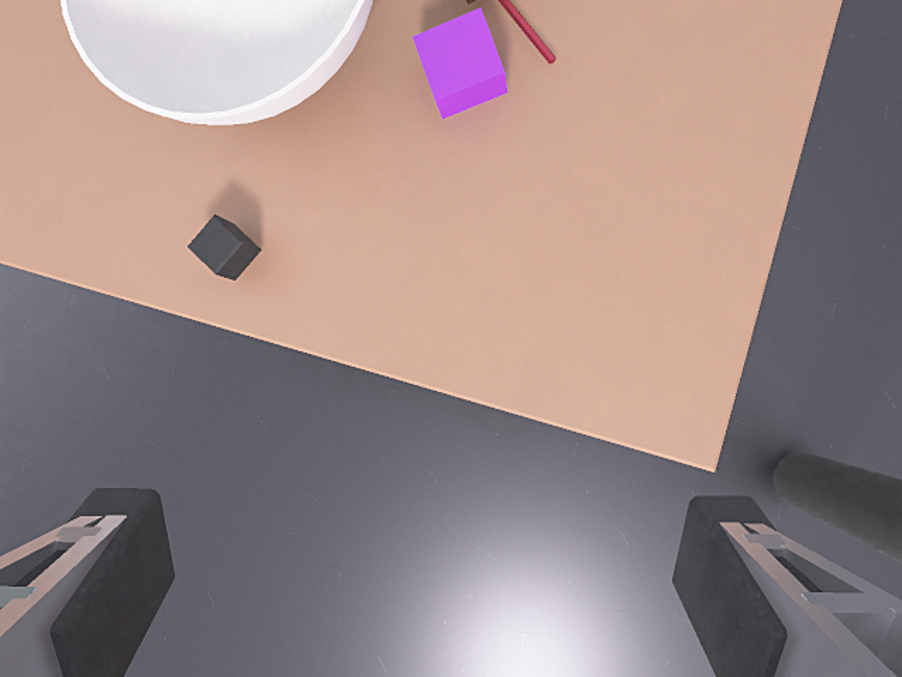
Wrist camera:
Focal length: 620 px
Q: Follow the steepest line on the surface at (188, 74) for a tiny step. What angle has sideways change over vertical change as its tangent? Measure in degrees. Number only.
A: 51
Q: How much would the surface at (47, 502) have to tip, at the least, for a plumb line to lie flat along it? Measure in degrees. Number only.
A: 90
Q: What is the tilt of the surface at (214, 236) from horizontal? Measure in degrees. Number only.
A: 0
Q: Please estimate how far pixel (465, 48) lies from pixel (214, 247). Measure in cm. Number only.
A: 18.1
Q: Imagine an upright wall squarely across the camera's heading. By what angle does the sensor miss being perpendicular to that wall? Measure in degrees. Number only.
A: 10
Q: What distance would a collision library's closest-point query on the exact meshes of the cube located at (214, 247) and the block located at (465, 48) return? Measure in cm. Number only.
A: 13.5
